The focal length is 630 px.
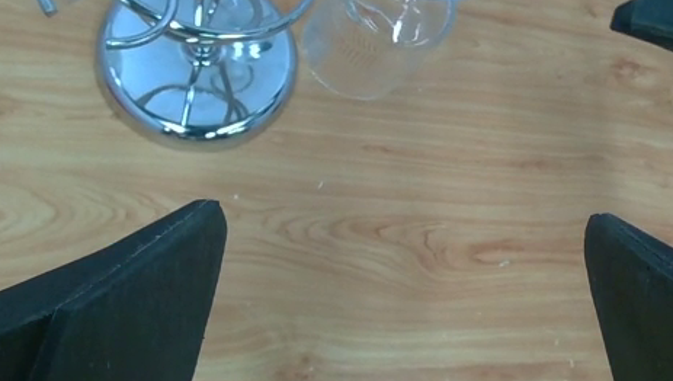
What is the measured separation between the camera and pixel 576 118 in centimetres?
56.9

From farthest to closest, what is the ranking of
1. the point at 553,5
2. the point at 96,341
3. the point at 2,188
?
the point at 553,5, the point at 2,188, the point at 96,341

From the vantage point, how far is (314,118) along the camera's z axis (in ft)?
1.655

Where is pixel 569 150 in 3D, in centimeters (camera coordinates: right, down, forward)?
(21.5, -3.7, 55.8)

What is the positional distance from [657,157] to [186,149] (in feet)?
1.432

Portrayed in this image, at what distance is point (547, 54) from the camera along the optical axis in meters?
0.580

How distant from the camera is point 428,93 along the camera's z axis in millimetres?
536

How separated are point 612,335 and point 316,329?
35.2 centimetres

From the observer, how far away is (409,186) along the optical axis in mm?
509

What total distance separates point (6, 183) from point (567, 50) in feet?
1.594

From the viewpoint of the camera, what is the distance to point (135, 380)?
11.0 cm

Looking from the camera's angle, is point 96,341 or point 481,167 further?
point 481,167

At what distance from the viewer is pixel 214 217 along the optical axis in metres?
0.148

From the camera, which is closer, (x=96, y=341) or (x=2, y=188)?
(x=96, y=341)

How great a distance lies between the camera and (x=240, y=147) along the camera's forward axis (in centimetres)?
48.3

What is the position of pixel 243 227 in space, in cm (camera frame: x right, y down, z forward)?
(-6.6, 2.6, 46.9)

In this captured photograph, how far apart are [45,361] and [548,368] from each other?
0.479m
